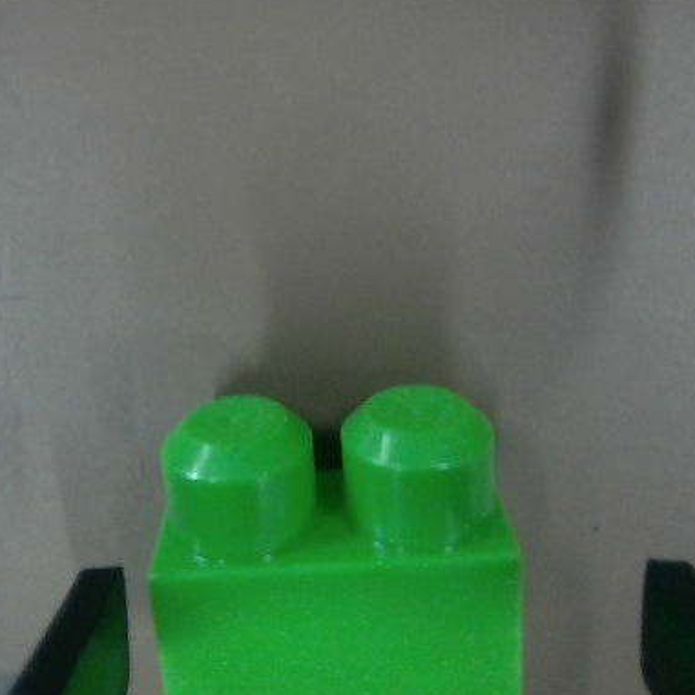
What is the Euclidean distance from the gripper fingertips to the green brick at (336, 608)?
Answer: 1.9 cm
